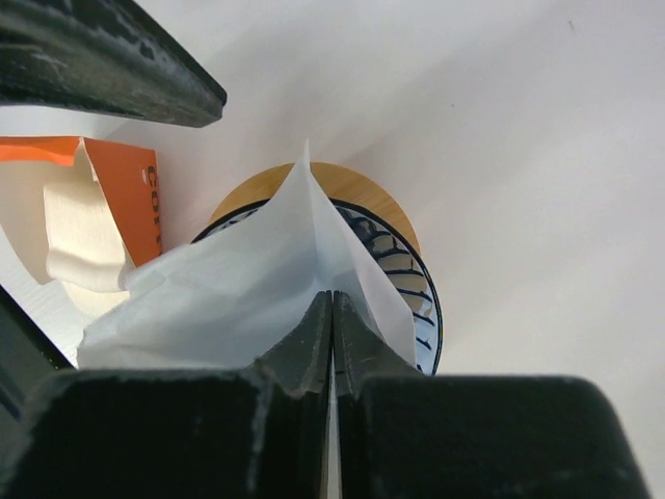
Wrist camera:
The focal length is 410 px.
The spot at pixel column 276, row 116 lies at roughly 13.1 in from the camera.
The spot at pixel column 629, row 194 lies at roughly 13.8 in from the camera.
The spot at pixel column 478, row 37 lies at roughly 12.8 in from the camera.
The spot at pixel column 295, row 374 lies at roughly 2.9 in from the camera.
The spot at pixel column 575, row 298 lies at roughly 14.5 in from the camera.
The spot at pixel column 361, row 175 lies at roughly 8.1 in from the camera.
